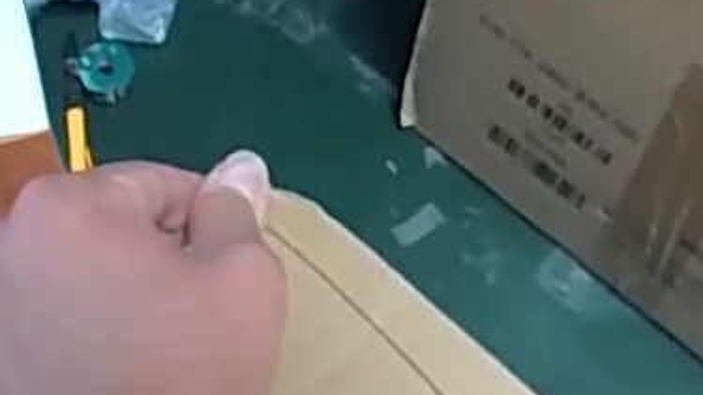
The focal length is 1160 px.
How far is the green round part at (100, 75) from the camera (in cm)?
66.5
